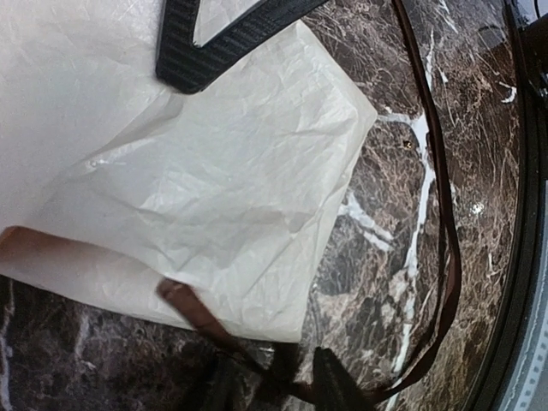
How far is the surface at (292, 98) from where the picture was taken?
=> 9.0 cm
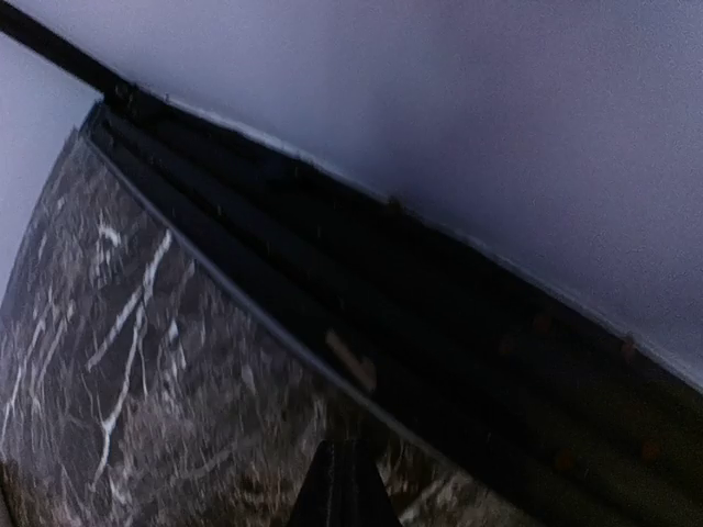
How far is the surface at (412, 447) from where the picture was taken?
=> 11.0 cm
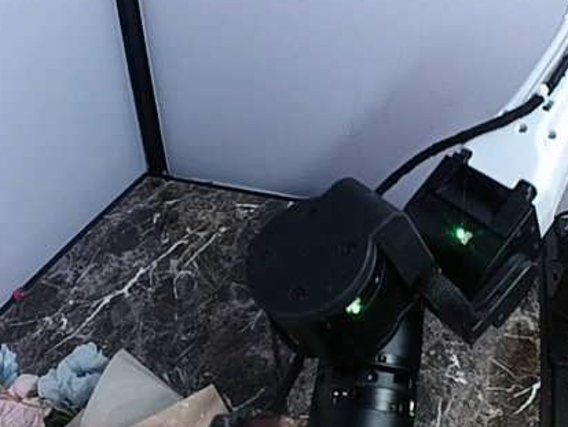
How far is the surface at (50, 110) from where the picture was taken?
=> 66.2 cm
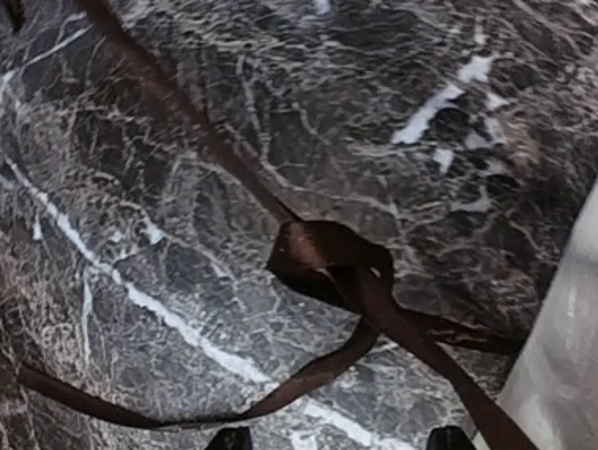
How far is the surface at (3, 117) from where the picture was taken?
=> 24.9 cm
